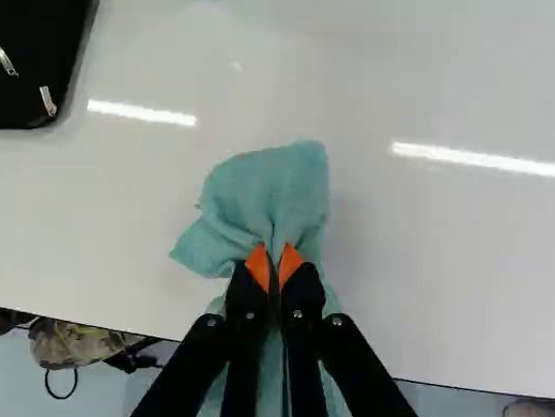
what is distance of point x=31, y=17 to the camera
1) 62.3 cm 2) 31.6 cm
2)
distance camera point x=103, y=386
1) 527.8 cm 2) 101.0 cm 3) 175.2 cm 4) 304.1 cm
2)
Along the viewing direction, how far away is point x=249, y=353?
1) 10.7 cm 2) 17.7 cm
1)
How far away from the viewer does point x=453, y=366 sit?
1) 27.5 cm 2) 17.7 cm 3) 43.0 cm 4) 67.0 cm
1)
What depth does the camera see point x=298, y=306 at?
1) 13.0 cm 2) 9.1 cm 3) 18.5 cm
1)
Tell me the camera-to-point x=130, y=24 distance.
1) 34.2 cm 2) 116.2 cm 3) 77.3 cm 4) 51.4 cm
1)
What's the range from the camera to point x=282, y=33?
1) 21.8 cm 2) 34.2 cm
2)
